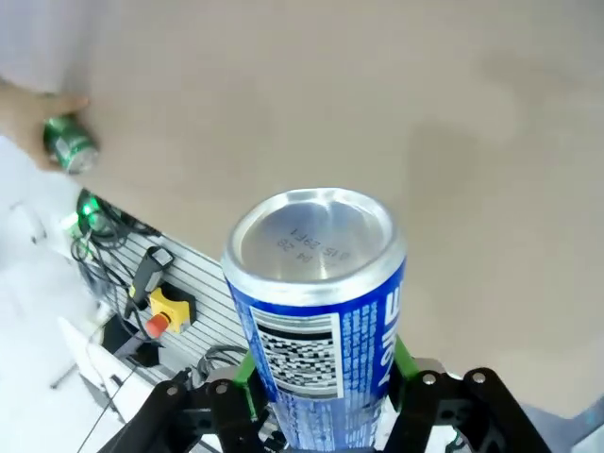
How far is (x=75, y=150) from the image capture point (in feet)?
0.977

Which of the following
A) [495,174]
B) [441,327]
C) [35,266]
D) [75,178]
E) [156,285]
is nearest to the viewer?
[495,174]

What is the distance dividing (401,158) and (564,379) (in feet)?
0.863

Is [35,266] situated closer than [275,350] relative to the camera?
No

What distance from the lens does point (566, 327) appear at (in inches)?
8.28

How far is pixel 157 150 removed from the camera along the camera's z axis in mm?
284

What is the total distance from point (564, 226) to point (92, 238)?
0.671m

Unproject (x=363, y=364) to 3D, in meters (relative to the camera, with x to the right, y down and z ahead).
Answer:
(0.019, 0.035, 0.090)

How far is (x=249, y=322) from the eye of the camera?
0.088 meters

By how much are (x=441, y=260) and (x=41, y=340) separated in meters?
1.950

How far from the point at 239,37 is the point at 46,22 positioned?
0.874 feet

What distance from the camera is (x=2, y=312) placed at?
1.149 meters

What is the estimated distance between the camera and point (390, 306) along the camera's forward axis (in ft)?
0.271

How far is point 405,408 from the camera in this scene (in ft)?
0.279

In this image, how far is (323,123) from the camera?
8.50 inches

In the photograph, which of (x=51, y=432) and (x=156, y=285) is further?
(x=51, y=432)

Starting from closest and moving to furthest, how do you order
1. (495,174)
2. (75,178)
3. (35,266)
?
(495,174) < (75,178) < (35,266)

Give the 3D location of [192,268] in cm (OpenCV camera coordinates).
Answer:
(-16.5, 5.0, 53.2)

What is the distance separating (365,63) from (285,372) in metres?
0.175

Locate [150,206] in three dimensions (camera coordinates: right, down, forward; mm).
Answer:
(-146, -31, 323)

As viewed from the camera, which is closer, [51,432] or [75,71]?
[75,71]

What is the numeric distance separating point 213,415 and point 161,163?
0.827 ft

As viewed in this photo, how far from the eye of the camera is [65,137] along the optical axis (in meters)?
0.294
